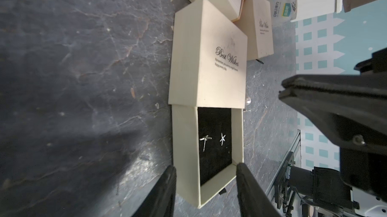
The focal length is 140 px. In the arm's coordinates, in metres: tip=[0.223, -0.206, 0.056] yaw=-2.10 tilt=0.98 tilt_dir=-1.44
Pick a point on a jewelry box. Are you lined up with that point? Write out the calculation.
Jewelry box: at (209, 56)
Spot straight below the gripper: (166, 157)
Error right in the picture ≈ 0.015 m
Error up in the picture ≈ 0.079 m
Picture right, in the arm's axes = (cos(yaw), sin(yaw)) = (cos(-2.10), sin(-2.10)) = (-0.505, -0.863)
Picture up, in the arm's axes = (-sin(yaw), cos(yaw)) = (0.863, -0.505)
Move = error right × picture right + error up × picture up = 0.015 × (-0.505, -0.863) + 0.079 × (0.863, -0.505) = (0.061, -0.053) m
New position = tip + move = (0.223, -0.206) + (0.061, -0.053) = (0.284, -0.259) m
Distance to move = √(0.061² + (-0.053)²) = 0.081 m
Lined up (within 0.02 m)? 0.081 ≥ 0.02, so no
